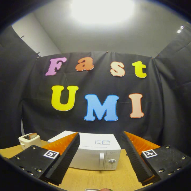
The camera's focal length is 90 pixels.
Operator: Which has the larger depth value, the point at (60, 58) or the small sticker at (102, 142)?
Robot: The point at (60, 58).
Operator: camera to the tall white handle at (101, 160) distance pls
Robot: 32.3 centimeters.
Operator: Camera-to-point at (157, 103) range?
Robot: 78.3 centimeters.
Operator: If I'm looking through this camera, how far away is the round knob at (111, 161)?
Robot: 32.1 centimeters.
